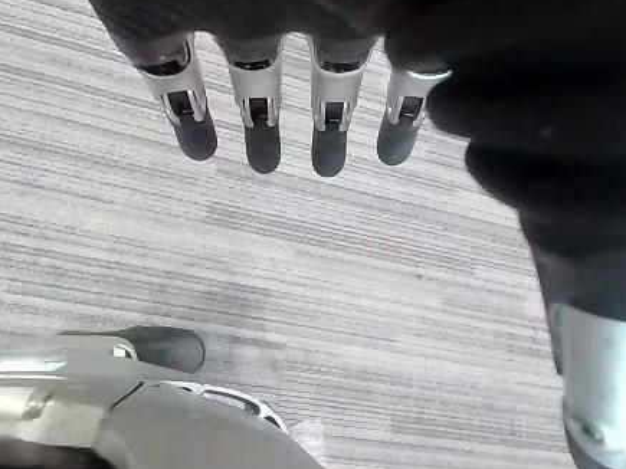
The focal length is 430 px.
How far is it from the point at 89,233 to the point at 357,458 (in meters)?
0.466

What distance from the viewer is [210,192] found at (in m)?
0.584

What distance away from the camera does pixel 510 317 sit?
26.82 inches

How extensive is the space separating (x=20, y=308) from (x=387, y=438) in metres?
0.508

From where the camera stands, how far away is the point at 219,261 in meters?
0.577

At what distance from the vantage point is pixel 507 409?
66.4 cm

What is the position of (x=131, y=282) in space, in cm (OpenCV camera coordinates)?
(-22.7, 6.1, 54.6)

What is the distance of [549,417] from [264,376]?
46.7 centimetres

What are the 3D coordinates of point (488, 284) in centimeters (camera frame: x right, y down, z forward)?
(27.3, 7.8, 67.7)

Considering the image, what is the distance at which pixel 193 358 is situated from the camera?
1.777 feet

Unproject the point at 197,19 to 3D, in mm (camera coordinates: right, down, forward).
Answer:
(-21, -40, 85)

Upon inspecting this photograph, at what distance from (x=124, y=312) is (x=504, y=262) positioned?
55.8 centimetres

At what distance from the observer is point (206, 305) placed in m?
0.566

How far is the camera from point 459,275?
0.665 m

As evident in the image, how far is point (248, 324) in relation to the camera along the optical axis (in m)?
0.577

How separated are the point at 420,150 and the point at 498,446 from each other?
470 mm

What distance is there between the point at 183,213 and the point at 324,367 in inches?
11.11

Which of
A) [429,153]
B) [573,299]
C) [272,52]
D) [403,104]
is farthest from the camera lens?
[429,153]

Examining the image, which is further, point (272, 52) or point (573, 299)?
point (272, 52)

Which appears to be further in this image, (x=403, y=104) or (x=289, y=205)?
(x=289, y=205)

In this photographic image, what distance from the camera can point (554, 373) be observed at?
27.23 inches

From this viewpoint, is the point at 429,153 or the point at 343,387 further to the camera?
the point at 429,153

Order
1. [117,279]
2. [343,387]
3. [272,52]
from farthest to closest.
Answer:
[343,387]
[117,279]
[272,52]
